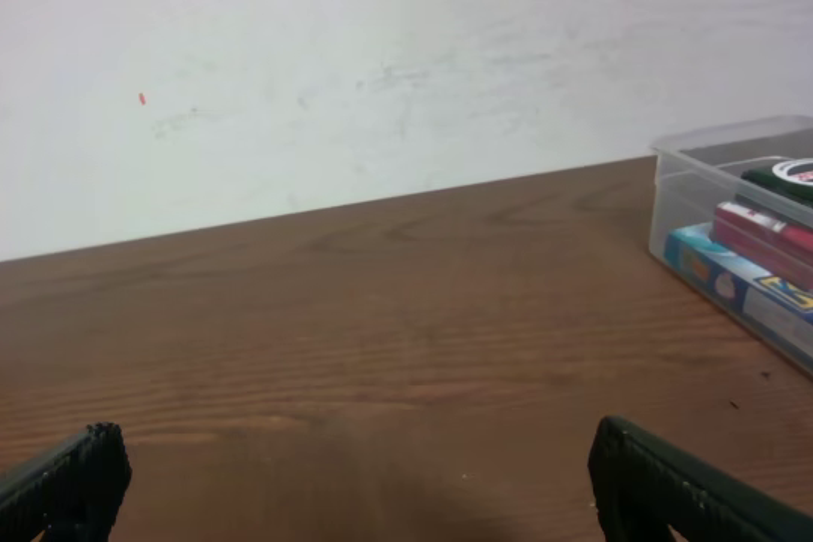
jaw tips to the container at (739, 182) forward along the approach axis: 245 mm
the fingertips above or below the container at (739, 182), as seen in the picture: Below
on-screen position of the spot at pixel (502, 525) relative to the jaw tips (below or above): Below
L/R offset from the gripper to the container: Right by 262 mm
